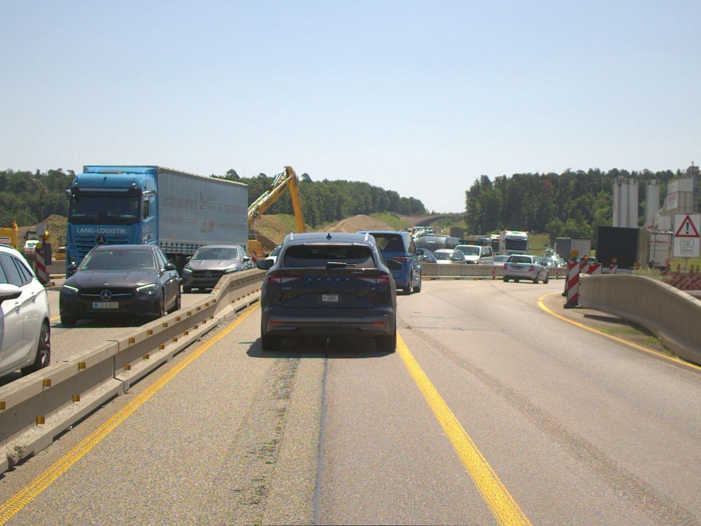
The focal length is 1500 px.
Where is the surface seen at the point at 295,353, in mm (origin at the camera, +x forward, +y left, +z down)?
(19791, 718, 1179)

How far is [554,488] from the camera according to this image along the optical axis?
9233 mm

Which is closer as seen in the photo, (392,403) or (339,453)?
(339,453)

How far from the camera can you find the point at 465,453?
10.6 metres

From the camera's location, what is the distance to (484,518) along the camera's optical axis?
8.24m

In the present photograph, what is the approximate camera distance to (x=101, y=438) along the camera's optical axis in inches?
443

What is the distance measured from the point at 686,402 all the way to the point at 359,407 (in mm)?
3403

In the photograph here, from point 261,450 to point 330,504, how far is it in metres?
2.37

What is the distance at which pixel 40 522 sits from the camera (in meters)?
8.03

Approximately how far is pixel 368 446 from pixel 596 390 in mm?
5218

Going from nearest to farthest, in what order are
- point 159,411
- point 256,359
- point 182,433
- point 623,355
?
point 182,433 → point 159,411 → point 256,359 → point 623,355

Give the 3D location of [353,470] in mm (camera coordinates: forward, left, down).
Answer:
(9842, -22, 1353)

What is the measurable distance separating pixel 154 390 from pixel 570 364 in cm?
611

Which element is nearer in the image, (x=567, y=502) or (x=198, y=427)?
(x=567, y=502)

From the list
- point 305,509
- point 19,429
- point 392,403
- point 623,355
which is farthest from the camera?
point 623,355

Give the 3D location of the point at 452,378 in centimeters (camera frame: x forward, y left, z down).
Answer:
(1651, -112, 126)

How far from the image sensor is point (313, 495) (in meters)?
8.85

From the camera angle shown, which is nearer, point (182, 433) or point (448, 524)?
point (448, 524)

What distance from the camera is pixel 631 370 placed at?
728 inches

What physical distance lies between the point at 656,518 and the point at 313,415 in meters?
4.95

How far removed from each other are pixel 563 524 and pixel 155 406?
619 centimetres

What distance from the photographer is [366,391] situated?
14.9m

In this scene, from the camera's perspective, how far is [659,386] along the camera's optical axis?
16300mm
